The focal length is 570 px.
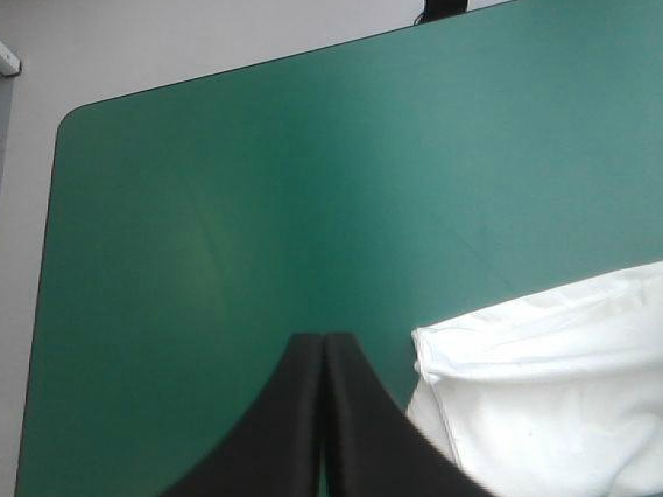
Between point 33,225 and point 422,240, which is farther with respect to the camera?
point 33,225

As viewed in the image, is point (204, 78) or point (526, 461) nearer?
point (526, 461)

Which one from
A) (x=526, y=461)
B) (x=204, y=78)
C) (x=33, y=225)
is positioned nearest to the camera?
(x=526, y=461)

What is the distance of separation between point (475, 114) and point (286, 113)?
18.8cm

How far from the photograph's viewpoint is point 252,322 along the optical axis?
0.499m

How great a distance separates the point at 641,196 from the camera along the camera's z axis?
0.473 m

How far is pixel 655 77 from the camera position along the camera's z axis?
20.17 inches

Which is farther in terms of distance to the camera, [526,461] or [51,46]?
[51,46]

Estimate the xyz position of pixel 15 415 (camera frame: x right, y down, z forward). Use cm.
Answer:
(-76.3, 40.4, 141.5)

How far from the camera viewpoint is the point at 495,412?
426 mm

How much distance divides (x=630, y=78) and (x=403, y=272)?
270 mm

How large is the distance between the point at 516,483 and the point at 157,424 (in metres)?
0.279

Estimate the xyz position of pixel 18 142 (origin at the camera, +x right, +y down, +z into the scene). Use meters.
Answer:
(-0.978, -0.330, 1.785)

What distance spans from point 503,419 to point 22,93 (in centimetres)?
195.0

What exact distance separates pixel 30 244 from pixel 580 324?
156.2cm

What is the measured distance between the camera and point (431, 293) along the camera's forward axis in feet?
1.562

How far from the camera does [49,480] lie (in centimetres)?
48.3

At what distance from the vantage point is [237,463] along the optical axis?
0.073 meters

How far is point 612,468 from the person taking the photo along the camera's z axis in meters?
0.401

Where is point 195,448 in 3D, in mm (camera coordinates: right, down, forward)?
(-108, 159, 466)

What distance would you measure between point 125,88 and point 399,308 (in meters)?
1.575

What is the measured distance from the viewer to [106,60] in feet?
6.052

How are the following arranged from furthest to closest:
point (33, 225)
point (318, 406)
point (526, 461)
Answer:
1. point (33, 225)
2. point (526, 461)
3. point (318, 406)
